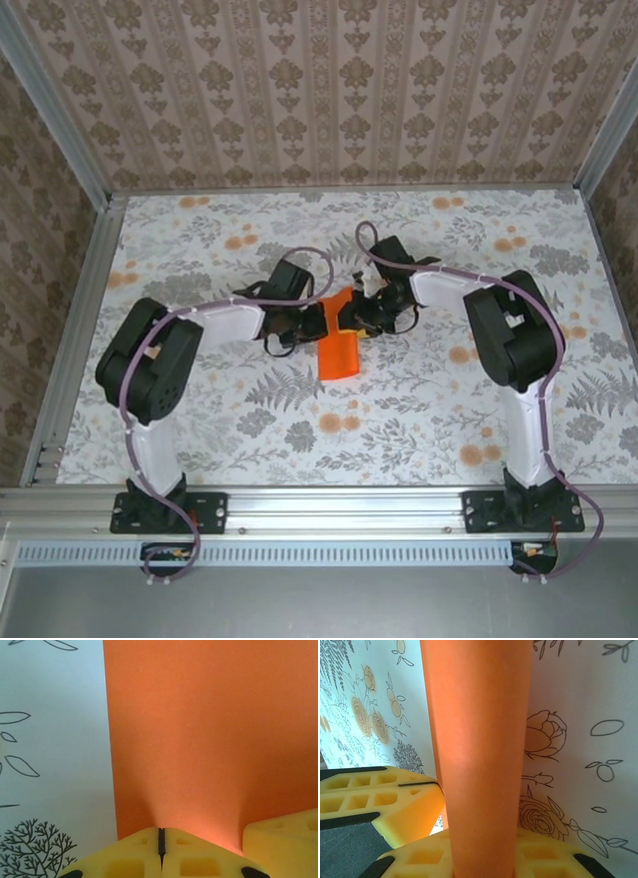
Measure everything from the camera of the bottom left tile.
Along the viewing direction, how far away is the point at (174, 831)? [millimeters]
~87 mm

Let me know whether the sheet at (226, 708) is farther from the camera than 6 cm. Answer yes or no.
yes

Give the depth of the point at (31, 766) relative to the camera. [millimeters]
~76 mm

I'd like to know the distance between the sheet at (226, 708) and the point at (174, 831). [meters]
~0.05 m

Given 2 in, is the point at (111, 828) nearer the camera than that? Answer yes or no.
no

